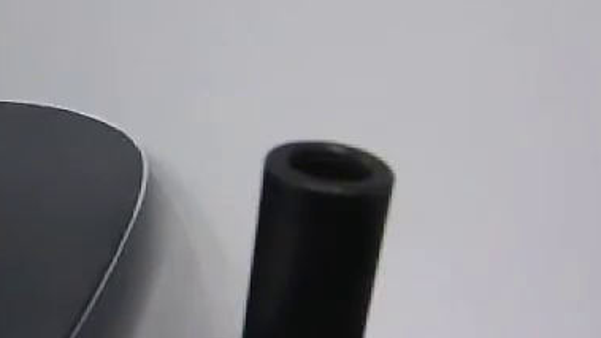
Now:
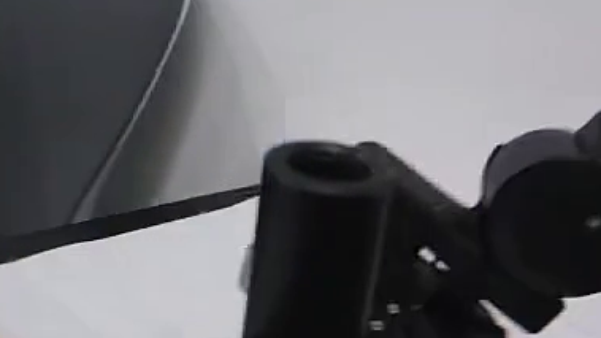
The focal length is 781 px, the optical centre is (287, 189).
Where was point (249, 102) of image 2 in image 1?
[204, 287]
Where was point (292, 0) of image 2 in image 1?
[242, 190]
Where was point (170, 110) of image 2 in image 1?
[126, 297]
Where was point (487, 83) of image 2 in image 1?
[430, 264]
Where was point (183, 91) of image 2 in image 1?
[139, 278]
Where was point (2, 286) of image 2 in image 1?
out of view
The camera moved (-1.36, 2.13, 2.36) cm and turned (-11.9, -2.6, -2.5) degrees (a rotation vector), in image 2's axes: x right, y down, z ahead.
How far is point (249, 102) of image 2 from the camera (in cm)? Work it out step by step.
In image 1: (204, 287)
Lens distortion: small
Corrected for the turn = (204, 287) rotated by (11.9, 2.6, 2.5) degrees = (239, 121)
Parallax in y = 121 - 102 = 19 px
Pixels from centre = 121 - 189 = -68 px
Depth = (focal length · move down - pixels from centre · move ahead) / parallax = (781 · 2.13 - (-68) · 2.36) / 19 = (1663.53 - (-160.48)) / 19 = 1824.01 / 19 = 96.0 cm
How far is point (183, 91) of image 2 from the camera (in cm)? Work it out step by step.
In image 1: (139, 278)
Lens distortion: small
Corrected for the turn = (139, 278) rotated by (11.9, 2.6, 2.5) degrees = (176, 109)
Parallax in y = 109 - 91 = 18 px
Pixels from centre = 109 - 189 = -80 px
Depth = (focal length · move down - pixels from centre · move ahead) / parallax = (781 · 2.13 - (-80) · 2.36) / 18 = (1663.53 - (-188.8)) / 18 = 1852.33 / 18 = 102.9 cm
